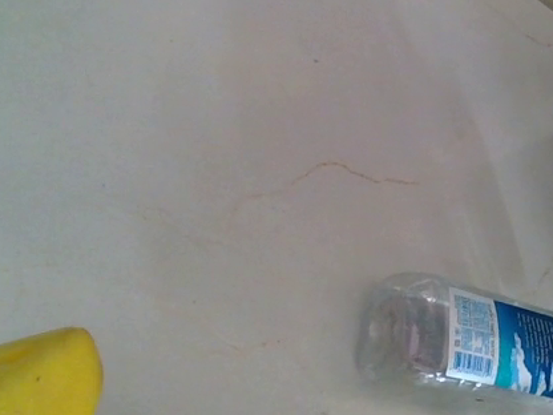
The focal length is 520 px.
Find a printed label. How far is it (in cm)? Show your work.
Position in the image: (511, 346)
Opposite edges: (510, 388), (526, 309)
Span in the image = sqrt((526 - 510)^2 + (388 - 309)^2) = 81 px
Actual span: about 4.1 cm
Depth = focal length * actual span / span in the image = 520 * 4.1 / 81 = 26.3 cm
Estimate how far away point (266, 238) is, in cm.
26.1
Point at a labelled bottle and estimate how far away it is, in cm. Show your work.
Position in the image: (436, 333)
Opposite edges: (482, 398), (507, 298)
Span in the image = sqrt((507 - 482)^2 + (398 - 298)^2) = 103 px
Actual span: about 5.0 cm
Depth = focal length * actual span / span in the image = 520 * 5.0 / 103 = 25.2 cm
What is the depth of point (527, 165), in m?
0.413
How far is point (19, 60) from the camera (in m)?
0.228
